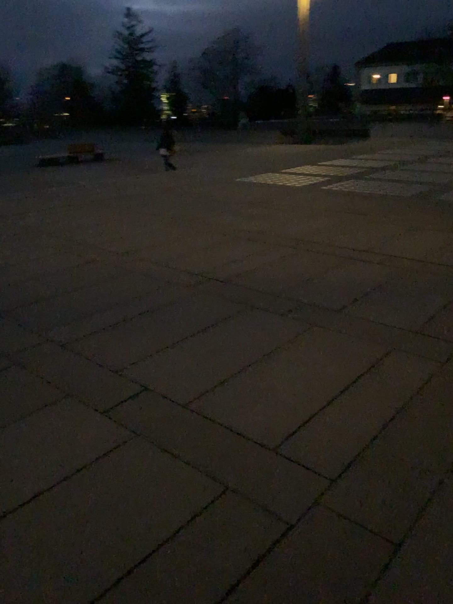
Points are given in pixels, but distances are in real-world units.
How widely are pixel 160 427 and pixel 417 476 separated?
1.52 meters

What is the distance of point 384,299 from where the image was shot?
4988mm

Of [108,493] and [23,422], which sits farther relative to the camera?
[23,422]

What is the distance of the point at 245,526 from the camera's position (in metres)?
2.40

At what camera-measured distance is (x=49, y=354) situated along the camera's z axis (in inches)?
163

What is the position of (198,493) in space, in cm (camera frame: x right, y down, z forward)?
(-14, 103, 261)

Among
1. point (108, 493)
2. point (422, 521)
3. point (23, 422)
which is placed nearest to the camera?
point (422, 521)

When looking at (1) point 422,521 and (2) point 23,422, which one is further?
(2) point 23,422

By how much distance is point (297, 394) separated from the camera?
3.50 meters

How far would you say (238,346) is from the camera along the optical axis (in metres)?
4.20

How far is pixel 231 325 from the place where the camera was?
4.59 metres

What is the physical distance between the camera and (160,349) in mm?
4188

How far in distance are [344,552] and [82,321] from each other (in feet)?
10.7

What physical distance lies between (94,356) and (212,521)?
2.03 meters

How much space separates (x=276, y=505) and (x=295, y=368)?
1.44 metres

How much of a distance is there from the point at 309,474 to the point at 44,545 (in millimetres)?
1366

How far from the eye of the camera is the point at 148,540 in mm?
2330

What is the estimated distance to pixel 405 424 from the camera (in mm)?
3131

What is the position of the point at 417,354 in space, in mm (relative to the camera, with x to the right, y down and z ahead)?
(1531, 466, 4004)

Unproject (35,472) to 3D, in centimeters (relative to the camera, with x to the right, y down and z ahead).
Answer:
(-105, 98, 279)

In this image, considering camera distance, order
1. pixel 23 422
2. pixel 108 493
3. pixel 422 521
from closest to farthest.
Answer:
1. pixel 422 521
2. pixel 108 493
3. pixel 23 422

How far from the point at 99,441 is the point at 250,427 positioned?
93 centimetres
